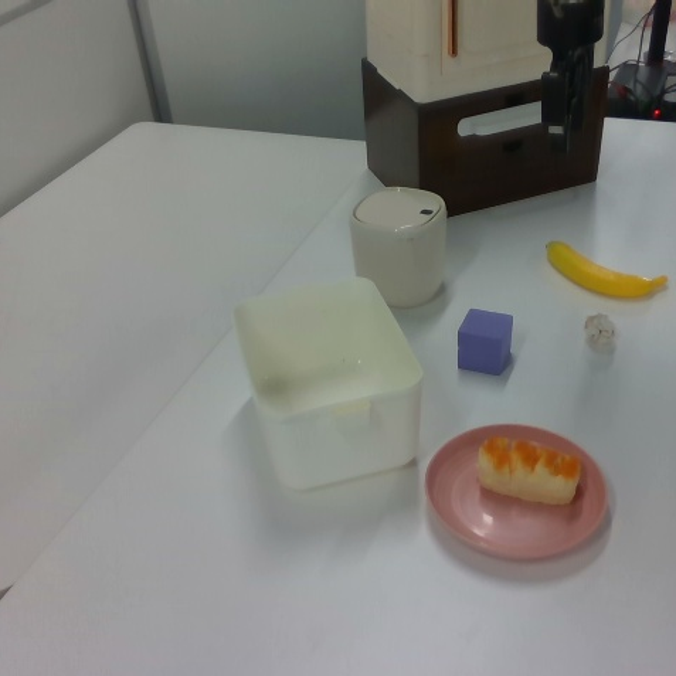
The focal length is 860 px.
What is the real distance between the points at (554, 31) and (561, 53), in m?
0.025
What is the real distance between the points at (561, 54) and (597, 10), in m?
0.058
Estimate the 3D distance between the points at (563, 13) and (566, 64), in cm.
5.7
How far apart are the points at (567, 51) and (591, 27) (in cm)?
3.5
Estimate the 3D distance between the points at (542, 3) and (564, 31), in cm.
4.7
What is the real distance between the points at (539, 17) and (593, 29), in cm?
6.2
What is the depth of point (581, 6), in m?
0.957
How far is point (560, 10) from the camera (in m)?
0.969
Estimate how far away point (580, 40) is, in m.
0.968
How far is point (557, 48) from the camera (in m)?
0.978
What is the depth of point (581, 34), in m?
0.965
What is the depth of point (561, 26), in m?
0.962
